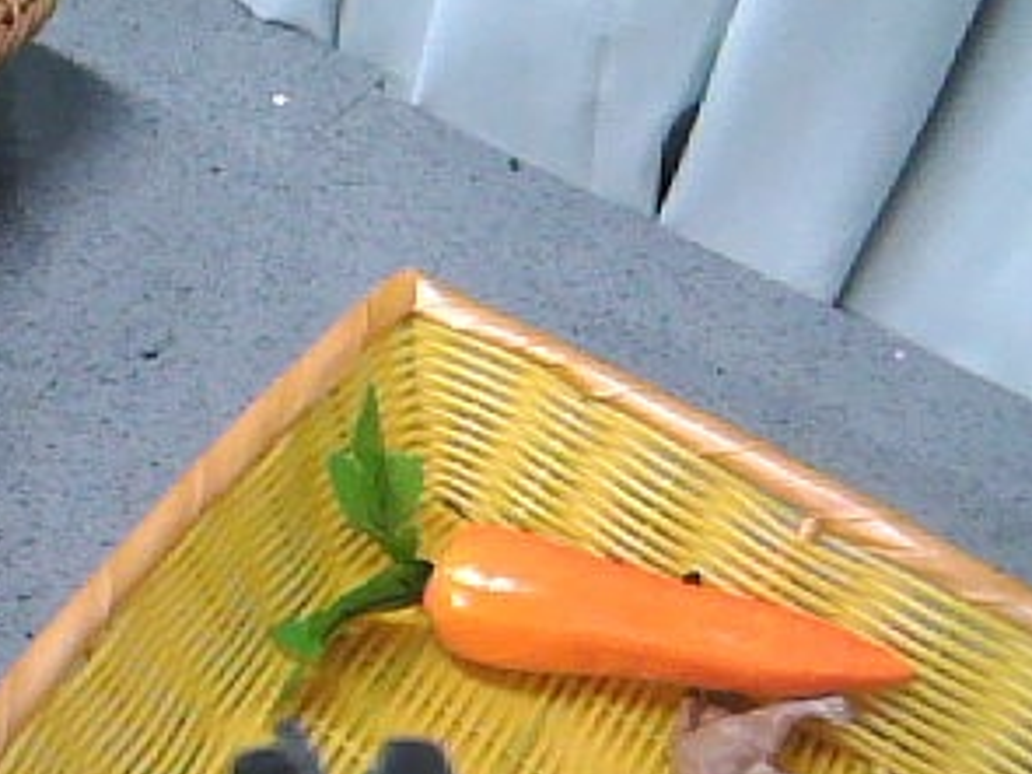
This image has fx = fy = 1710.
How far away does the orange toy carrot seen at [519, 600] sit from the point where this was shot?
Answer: Its depth is about 0.495 meters.
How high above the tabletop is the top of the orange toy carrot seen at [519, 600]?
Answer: Its top is 0.051 meters up.
